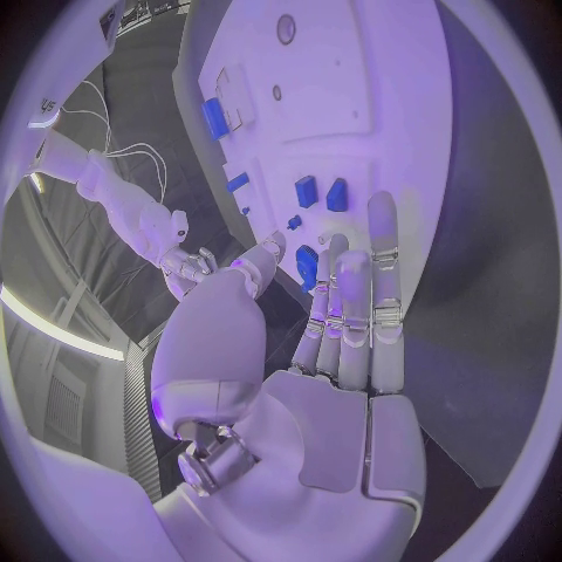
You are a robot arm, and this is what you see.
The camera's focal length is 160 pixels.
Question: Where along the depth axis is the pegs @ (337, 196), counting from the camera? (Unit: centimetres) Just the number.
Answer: 11.7

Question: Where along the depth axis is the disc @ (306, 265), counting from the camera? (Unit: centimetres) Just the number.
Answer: 22.1

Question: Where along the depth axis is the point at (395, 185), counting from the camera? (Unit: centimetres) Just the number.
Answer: 8.8

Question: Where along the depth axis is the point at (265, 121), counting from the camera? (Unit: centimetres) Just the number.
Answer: 15.1

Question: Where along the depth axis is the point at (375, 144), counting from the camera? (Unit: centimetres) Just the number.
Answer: 8.4

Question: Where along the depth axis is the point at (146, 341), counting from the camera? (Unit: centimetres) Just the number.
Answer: 109.9

